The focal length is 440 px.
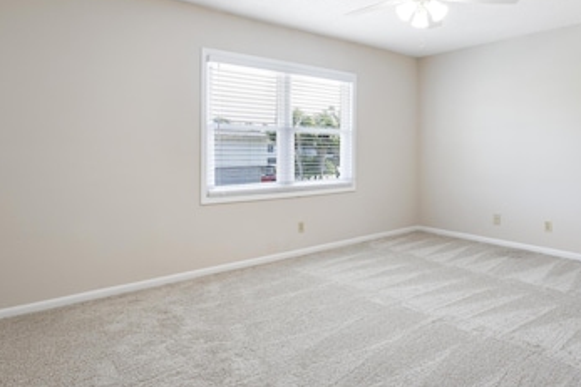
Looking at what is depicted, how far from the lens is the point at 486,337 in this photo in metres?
2.76

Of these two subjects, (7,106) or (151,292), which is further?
(151,292)

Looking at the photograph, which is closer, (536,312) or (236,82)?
(536,312)

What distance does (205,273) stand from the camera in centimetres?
428

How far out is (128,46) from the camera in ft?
12.1

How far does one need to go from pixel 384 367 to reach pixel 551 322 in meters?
1.35

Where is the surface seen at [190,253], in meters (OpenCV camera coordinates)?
(-0.88, 0.52, 4.20)

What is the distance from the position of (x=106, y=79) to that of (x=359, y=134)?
115 inches

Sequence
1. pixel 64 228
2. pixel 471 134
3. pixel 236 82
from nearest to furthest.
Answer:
pixel 64 228 < pixel 236 82 < pixel 471 134

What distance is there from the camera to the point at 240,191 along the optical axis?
4.48m

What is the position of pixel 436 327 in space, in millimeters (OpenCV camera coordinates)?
(991, 878, 2949)

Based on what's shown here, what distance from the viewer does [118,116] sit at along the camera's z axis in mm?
3713

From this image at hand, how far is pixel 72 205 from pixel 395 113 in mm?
3917

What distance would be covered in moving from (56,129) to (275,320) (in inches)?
84.8

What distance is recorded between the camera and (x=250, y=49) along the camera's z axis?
436 centimetres

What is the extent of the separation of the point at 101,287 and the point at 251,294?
1.19 meters

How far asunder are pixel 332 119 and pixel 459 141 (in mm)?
1731

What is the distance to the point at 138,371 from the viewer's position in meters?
2.59

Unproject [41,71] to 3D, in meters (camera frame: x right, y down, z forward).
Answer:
(-1.81, -0.92, 3.36)

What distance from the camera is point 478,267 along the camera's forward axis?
4252 millimetres

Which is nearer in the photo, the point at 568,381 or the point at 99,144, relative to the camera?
the point at 568,381

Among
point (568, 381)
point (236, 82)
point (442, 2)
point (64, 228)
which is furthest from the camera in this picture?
point (236, 82)

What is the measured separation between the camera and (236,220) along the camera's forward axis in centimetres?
446
